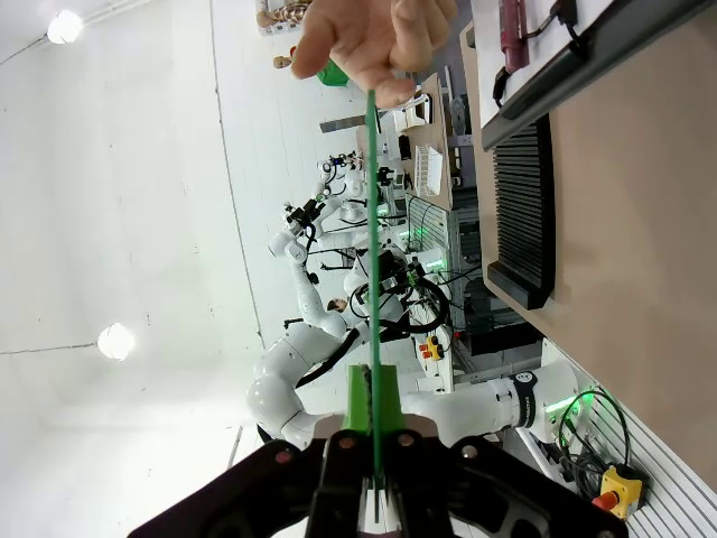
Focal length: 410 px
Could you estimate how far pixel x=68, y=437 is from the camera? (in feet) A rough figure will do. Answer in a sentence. Pixel x=68, y=437 sits about 12 ft away.
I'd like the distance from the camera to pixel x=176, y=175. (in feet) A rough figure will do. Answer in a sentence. I'd say 15 ft.
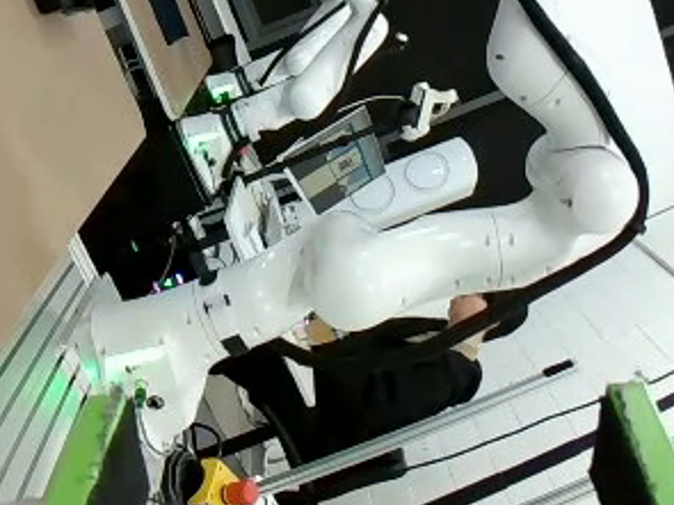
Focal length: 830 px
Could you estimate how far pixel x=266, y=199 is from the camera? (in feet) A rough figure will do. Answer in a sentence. Pixel x=266, y=199 sits about 9 ft away.
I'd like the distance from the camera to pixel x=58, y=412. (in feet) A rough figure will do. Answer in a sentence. I'd say 3 ft.
